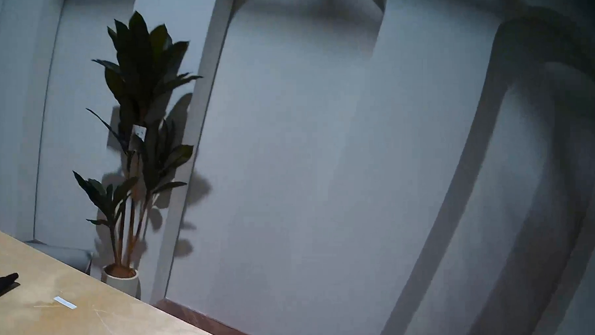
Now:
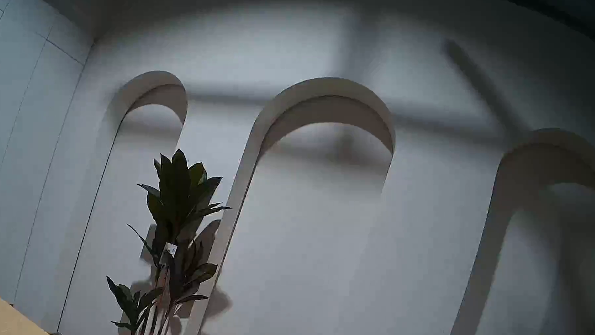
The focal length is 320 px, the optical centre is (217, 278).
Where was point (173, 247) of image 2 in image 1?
[142, 130]
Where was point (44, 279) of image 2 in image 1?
[8, 184]
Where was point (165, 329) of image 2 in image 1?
[145, 222]
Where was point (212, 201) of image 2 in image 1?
[181, 71]
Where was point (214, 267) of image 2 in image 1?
[189, 148]
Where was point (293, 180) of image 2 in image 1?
[273, 42]
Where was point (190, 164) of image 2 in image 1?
[151, 28]
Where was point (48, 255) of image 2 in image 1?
[7, 157]
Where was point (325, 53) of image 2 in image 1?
out of view
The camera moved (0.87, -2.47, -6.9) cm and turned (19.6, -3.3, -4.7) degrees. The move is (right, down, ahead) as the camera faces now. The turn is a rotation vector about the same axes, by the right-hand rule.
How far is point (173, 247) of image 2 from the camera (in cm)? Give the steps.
In image 1: (142, 130)
Lens distortion: small
With the camera's turn undone = (142, 130) rotated by (-19.6, 3.3, 4.7) degrees = (174, 245)
Shift in y = 245 - 247 = -2 px, too small to triangulate
Estimated depth: about 184.4 cm
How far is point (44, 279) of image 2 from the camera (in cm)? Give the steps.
In image 1: (8, 184)
Lens distortion: too large to triangulate
Estimated depth: about 255.0 cm
